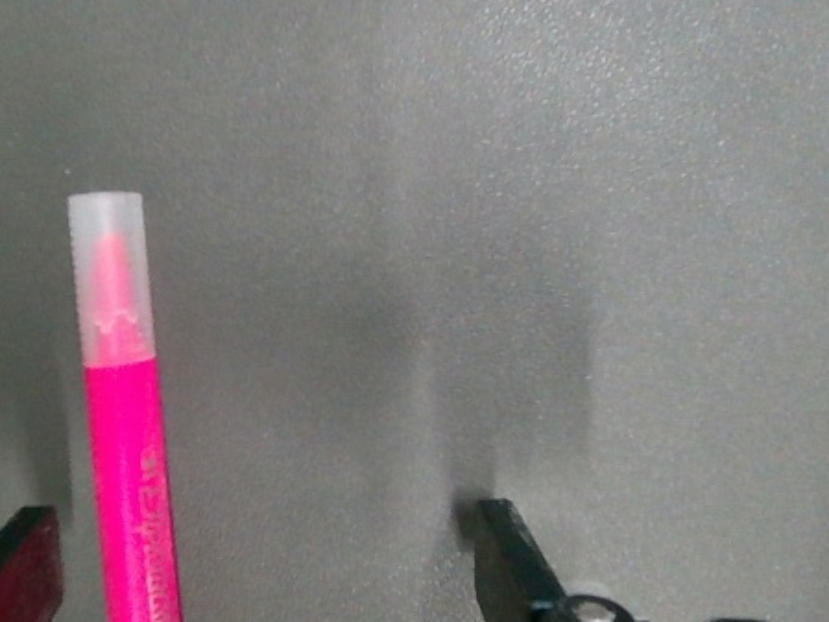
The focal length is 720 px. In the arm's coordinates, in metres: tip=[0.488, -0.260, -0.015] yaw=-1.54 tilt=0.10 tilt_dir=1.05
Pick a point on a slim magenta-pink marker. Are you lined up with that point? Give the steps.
Slim magenta-pink marker: pixel (108, 226)
Spot straight below the gripper: (270, 549)
Error right in the picture ≈ -0.030 m
Error up in the picture ≈ 0.075 m
Picture right, in the arm's axes = (cos(yaw), sin(yaw)) = (cos(-1.54), sin(-1.54)) = (0.031, -1.000)
Picture up, in the arm's axes = (-sin(yaw), cos(yaw)) = (1.000, 0.031)
Move = error right · picture right + error up · picture up = -0.030 · (0.031, -1.000) + 0.075 · (1.000, 0.031) = (0.074, 0.032) m
New position = tip + move = (0.488, -0.260) + (0.074, 0.032) = (0.562, -0.228) m
Distance to move = √(0.074² + 0.032²) = 0.081 m
Lined up (within 0.02 m)? 0.081 ≥ 0.02, so no
